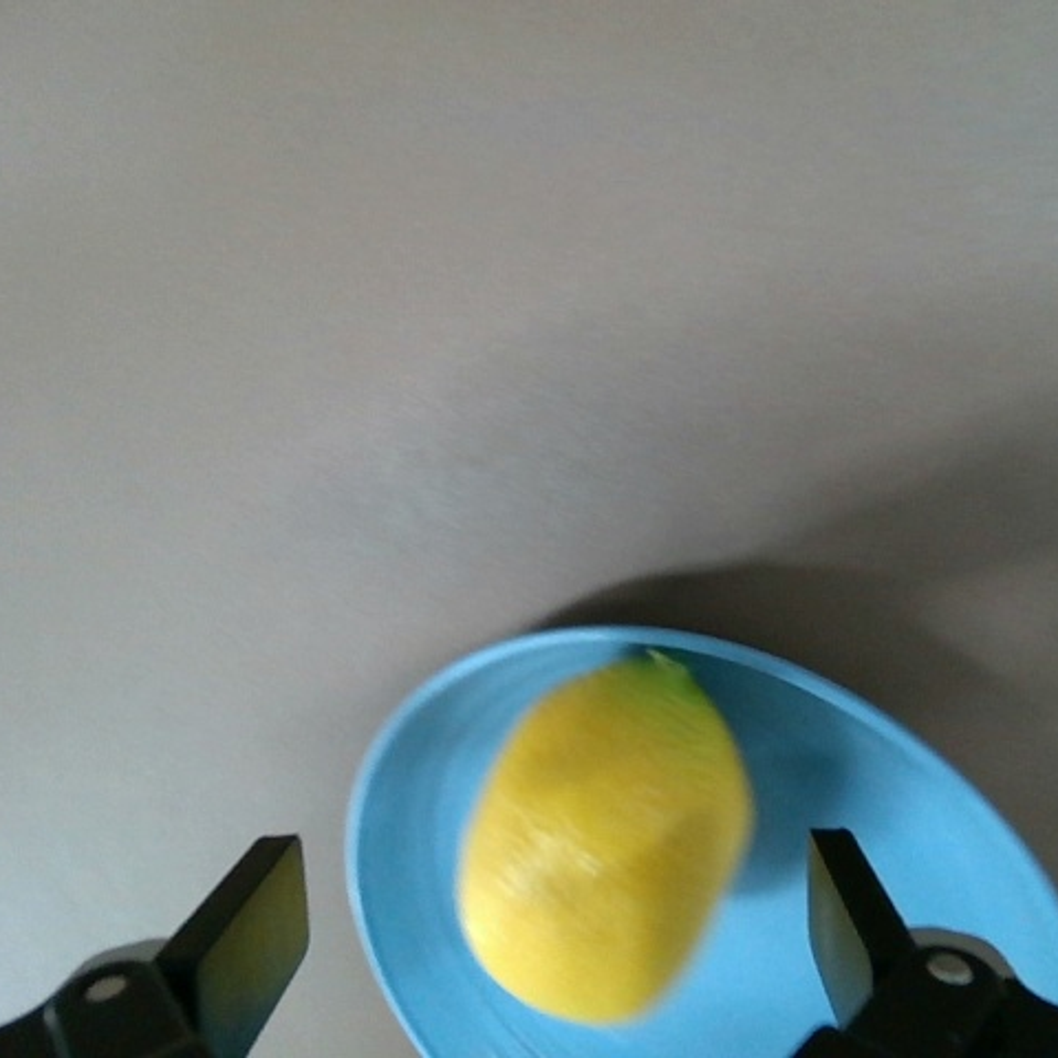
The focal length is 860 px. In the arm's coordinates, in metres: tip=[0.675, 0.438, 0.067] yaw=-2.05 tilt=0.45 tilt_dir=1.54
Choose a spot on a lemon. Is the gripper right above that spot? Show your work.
Lemon: at (607, 847)
Where the gripper would land: (585, 808)
Error right in the image ≈ 0.005 m
Error up in the image ≈ -0.006 m
Image right, in the arm's axes = (cos(yaw), sin(yaw)) = (cos(-2.05), sin(-2.05)) = (-0.461, -0.887)
Image up, in the arm's axes = (-sin(yaw), cos(yaw)) = (0.887, -0.461)
Move = error right × image right + error up × image up = 0.005 × (-0.461, -0.887) + (-0.006) × (0.887, -0.461) = (-0.008, -0.002) m
New position = tip + move = (0.675, 0.438) + (-0.008, -0.002) = (0.667, 0.436) m
Length of the move = √((-0.008)² + (-0.002)²) = 0.008 m
Lined up (within 0.02 m)? 0.008 < 0.02, so yes
